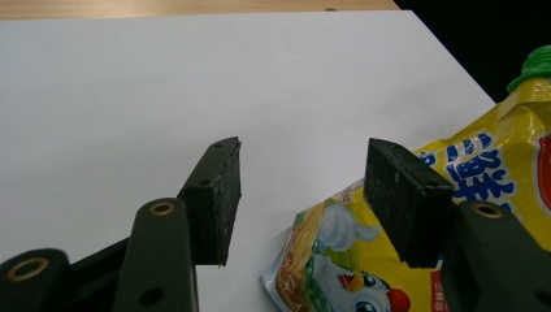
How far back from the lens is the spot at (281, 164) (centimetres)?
26.0 centimetres
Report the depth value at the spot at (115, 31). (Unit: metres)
0.254 metres
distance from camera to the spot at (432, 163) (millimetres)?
137 millimetres
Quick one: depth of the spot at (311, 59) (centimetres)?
36.3 centimetres
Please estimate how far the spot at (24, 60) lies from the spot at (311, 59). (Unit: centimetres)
28.5 centimetres
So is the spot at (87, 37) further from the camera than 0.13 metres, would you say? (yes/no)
yes
